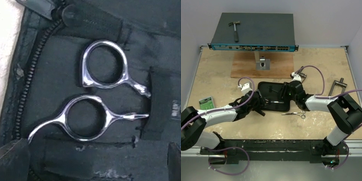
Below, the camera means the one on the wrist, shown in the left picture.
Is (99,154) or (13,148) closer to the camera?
(13,148)

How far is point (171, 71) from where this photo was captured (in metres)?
0.197

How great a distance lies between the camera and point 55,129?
172 mm

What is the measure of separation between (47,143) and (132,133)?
0.163 ft

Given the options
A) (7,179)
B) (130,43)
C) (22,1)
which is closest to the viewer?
(7,179)

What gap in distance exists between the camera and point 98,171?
182 millimetres

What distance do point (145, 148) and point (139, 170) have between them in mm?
13

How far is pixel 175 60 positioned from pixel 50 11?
0.080 metres

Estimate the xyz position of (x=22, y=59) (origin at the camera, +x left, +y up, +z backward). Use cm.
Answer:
(3.2, 1.5, -16.2)

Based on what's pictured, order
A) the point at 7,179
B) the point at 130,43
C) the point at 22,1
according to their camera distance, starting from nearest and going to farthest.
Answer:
the point at 7,179 < the point at 22,1 < the point at 130,43

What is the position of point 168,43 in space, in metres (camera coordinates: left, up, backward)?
(-0.046, 0.028, -0.192)

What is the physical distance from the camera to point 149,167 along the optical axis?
0.646 feet

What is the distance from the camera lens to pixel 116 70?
18.2 centimetres

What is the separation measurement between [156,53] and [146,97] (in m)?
0.026

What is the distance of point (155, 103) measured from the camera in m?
0.193

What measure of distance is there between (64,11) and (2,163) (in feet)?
0.260

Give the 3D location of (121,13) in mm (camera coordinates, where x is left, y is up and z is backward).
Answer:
(-16, 40, -174)

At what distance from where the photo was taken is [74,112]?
0.573 ft

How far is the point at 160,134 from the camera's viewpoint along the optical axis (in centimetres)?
19.7

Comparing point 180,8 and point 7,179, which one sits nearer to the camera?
point 7,179

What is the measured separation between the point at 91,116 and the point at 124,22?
0.053 m

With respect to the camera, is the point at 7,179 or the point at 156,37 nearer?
the point at 7,179

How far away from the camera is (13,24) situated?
164 mm
